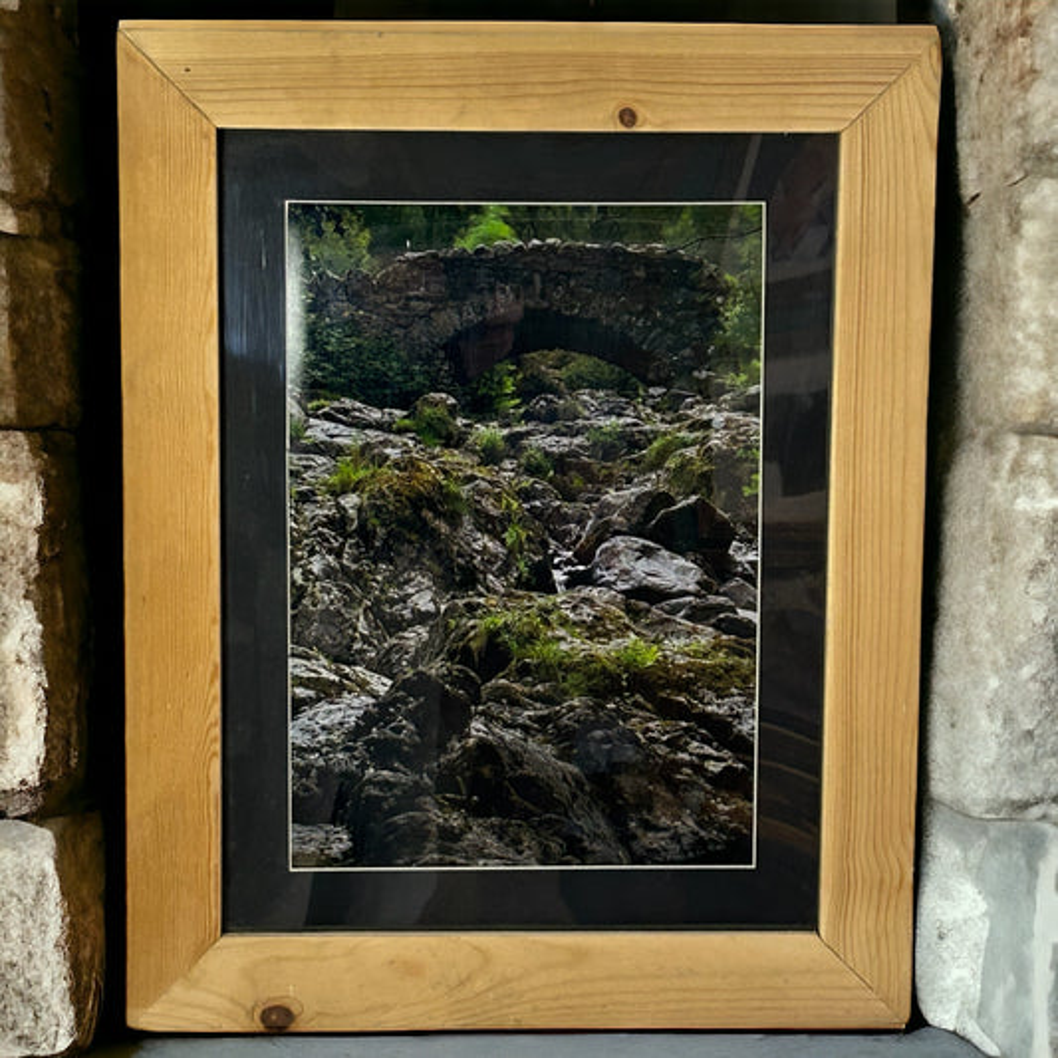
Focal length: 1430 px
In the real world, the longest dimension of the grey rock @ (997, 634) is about 0.18 metres.
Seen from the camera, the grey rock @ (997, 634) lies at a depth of 0.69 metres.
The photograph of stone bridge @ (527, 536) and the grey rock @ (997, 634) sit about 0.23 metres from each other.
